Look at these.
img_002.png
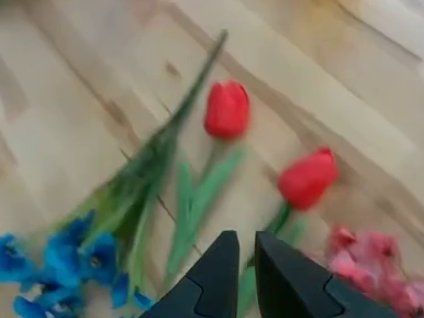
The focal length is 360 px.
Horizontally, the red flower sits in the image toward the right.
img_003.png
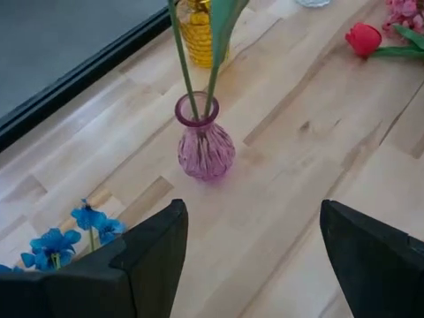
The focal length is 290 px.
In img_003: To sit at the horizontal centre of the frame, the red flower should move left.
